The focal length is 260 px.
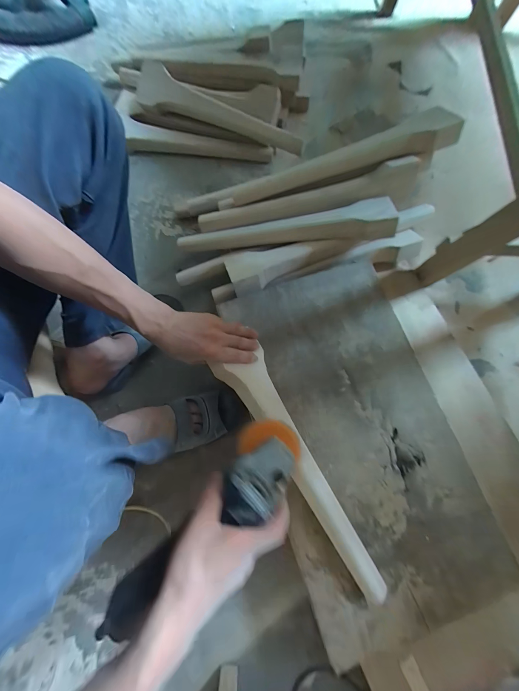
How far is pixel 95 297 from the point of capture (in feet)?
1.045

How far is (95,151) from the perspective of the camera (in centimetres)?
31.4

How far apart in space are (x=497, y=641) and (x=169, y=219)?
1.086 metres

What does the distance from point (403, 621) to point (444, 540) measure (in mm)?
134

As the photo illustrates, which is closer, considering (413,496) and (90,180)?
(90,180)

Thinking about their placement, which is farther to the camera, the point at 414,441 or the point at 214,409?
the point at 214,409

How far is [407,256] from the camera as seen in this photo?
1.865ft

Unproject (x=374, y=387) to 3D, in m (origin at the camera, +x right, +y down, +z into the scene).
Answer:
(0.211, 0.077, 0.476)

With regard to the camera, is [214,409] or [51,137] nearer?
[51,137]

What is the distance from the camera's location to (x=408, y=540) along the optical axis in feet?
1.388

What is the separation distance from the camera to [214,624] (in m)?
0.501

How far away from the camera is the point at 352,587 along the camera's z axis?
409mm

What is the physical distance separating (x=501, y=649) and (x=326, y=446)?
443mm

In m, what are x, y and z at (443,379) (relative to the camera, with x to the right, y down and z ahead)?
(0.382, 0.071, 0.539)

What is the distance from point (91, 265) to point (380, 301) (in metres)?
0.490

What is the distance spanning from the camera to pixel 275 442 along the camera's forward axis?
0.345 metres

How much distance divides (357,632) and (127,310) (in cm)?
57.7

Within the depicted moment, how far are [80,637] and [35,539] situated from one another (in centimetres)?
66.0

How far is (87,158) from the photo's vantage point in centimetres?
31.4

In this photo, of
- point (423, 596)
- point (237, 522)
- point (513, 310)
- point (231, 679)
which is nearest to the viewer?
point (237, 522)

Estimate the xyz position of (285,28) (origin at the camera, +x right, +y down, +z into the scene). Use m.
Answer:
(0.068, -0.836, 0.682)

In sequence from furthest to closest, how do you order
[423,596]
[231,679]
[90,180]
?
[231,679]
[423,596]
[90,180]

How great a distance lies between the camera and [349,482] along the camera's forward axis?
1.457ft
